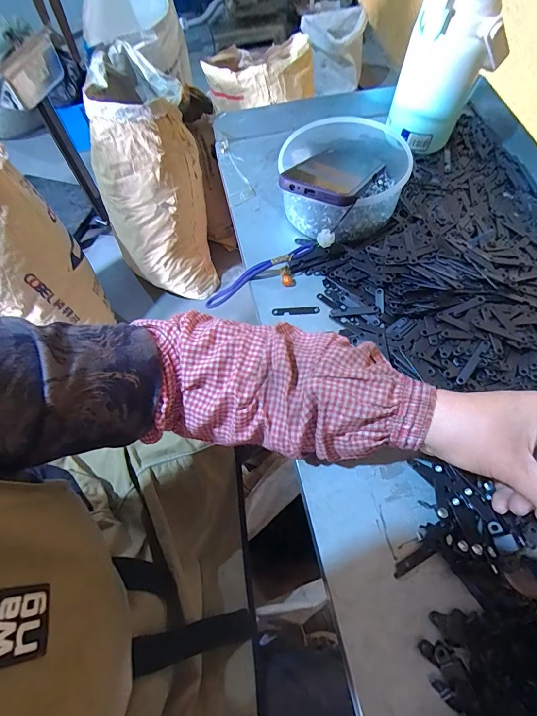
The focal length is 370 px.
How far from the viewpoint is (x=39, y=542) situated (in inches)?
9.33

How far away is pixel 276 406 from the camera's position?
0.300 metres

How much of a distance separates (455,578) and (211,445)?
0.322 metres

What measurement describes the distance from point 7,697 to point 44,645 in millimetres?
28

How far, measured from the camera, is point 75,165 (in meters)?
1.390

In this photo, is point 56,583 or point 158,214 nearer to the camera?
point 56,583

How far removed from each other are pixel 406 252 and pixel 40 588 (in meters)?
0.434

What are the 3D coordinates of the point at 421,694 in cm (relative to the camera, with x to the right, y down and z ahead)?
(10.9, 24.0, 26.3)

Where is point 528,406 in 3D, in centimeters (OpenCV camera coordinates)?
(18.1, 3.4, 25.6)

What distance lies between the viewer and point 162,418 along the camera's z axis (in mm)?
305

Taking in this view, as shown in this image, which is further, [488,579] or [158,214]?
[158,214]

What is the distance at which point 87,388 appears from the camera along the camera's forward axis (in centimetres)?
25.6

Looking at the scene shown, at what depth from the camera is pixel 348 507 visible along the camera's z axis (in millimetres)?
321

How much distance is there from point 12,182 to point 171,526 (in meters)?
0.899

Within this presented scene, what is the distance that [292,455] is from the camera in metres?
0.305

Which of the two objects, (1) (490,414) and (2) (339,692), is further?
(2) (339,692)

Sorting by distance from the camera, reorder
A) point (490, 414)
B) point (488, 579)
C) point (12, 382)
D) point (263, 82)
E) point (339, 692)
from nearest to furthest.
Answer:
point (12, 382) < point (490, 414) < point (488, 579) < point (339, 692) < point (263, 82)

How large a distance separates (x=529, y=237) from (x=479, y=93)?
0.270 meters

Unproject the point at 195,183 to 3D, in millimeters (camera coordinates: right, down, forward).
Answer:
(-230, -549, 1160)

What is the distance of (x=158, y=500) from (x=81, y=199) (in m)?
1.461

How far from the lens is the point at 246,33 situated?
2.235m

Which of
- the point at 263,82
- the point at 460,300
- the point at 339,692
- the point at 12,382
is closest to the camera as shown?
the point at 12,382

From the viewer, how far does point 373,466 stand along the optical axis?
0.335 meters
